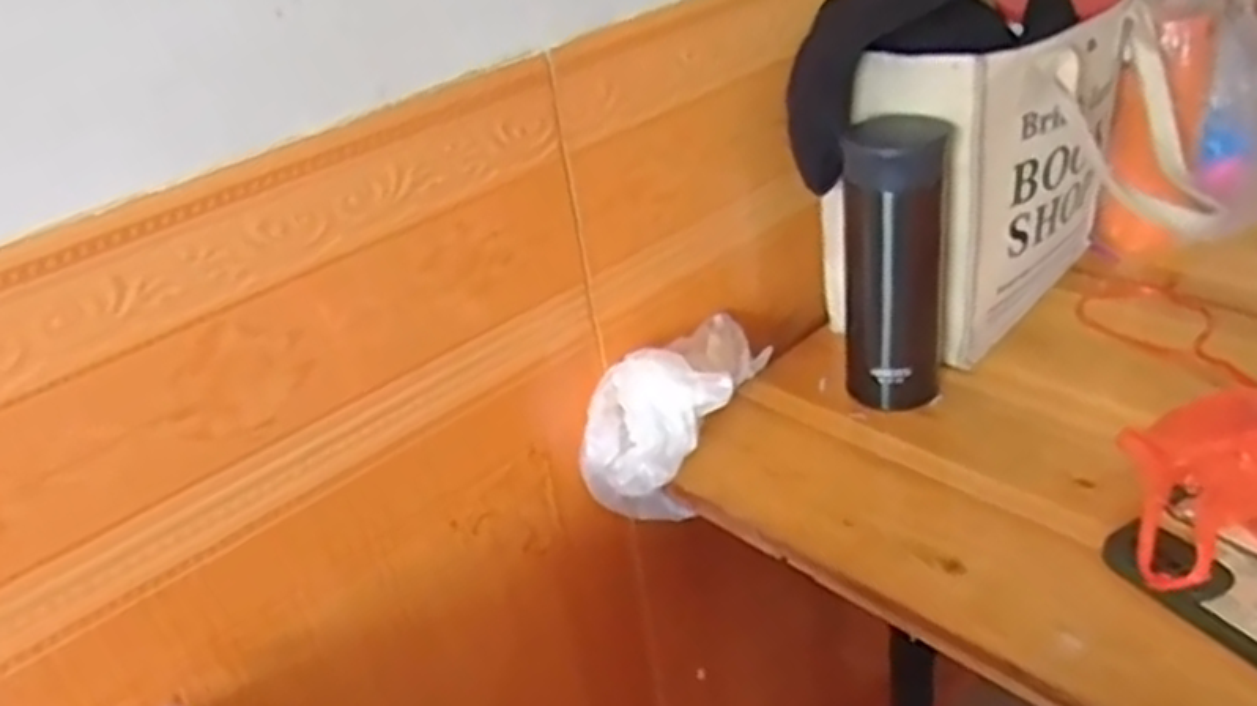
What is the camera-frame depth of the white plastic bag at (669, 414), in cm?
71.2
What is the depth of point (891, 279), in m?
0.651
